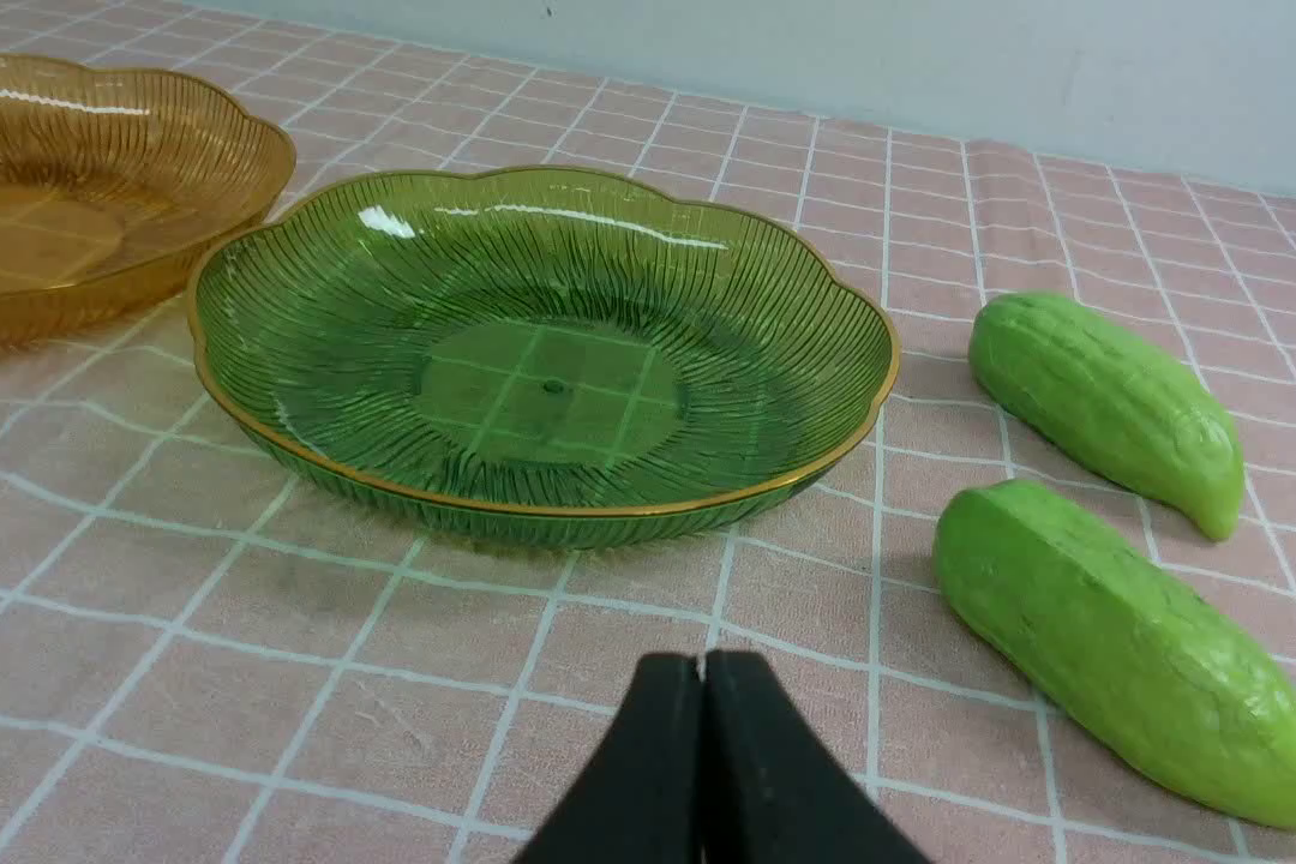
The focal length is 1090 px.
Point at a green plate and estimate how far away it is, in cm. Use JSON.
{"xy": [550, 355], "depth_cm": 43.7}
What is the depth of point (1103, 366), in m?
0.41
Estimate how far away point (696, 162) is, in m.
0.64
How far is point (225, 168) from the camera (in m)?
0.50
